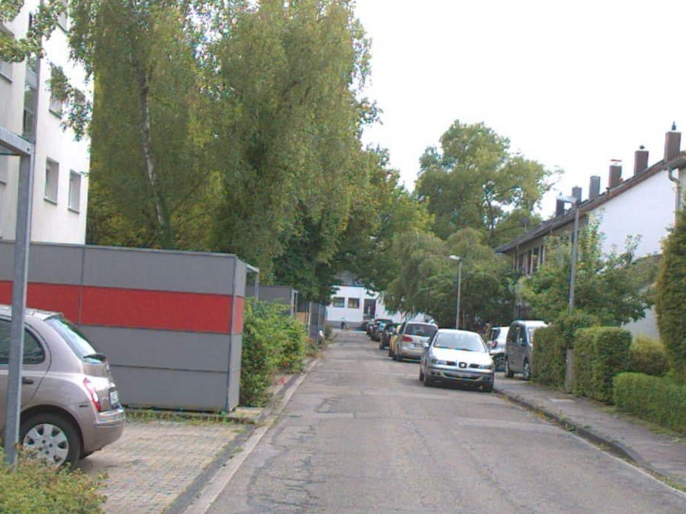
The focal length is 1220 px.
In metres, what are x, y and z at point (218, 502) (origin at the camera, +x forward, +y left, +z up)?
(10.19, 1.04, -1.97)

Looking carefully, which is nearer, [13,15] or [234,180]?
[13,15]

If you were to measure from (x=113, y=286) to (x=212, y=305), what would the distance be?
1482 mm

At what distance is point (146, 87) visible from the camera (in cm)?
3415

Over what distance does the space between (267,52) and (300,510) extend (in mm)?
22020

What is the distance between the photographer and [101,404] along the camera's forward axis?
11.6m

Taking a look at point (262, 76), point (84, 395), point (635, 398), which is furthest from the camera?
point (262, 76)

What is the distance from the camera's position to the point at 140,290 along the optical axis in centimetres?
1813

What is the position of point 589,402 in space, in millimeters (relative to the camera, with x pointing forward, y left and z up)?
(24879, -5072, -2859)

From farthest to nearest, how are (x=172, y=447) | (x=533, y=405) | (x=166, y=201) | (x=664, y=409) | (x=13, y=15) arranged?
(x=166, y=201), (x=533, y=405), (x=664, y=409), (x=172, y=447), (x=13, y=15)

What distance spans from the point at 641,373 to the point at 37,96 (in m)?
23.6

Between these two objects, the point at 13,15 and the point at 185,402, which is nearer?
the point at 13,15

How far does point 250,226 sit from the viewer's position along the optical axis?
33.3 metres

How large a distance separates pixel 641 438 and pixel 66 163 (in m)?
29.2

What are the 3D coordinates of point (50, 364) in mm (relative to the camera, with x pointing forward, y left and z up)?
(11524, 2747, -971)

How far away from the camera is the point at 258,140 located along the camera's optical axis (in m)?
34.3

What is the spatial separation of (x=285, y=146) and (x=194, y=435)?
56.6 ft

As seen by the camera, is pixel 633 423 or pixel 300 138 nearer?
pixel 633 423

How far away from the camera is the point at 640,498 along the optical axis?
1156 cm

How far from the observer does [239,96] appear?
32.4 m

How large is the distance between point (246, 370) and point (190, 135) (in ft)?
39.8

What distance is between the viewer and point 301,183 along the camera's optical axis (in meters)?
32.7

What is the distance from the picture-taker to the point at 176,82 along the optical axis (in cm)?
3245
